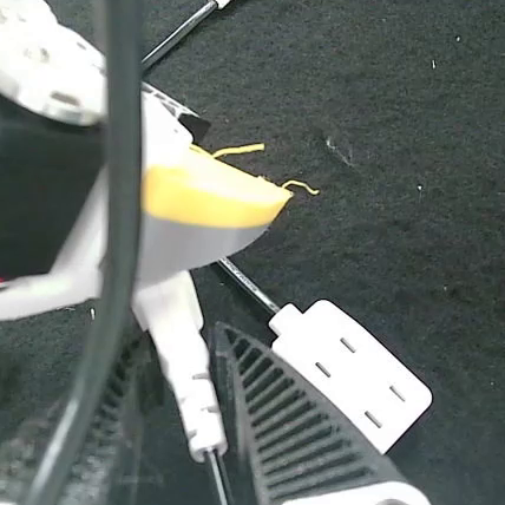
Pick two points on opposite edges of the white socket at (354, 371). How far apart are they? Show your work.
Physical span ≈ 5.6 cm
Endpoints: (284, 305), (410, 425)
Span in the image = √((410 − 284)² + (425 − 305)²) = 174 px
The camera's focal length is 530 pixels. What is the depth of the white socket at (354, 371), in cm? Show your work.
Distance from the camera = focal length × physical span ÷ span in the image = 530 × 5.6 ÷ 174 = 17.1 cm
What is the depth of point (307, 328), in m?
0.18
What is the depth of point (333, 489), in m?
0.08
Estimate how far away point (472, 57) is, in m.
0.25
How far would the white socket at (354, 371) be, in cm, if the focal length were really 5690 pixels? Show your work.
Distance from the camera = focal length × physical span ÷ span in the image = 5690 × 5.6 ÷ 174 = 183.1 cm
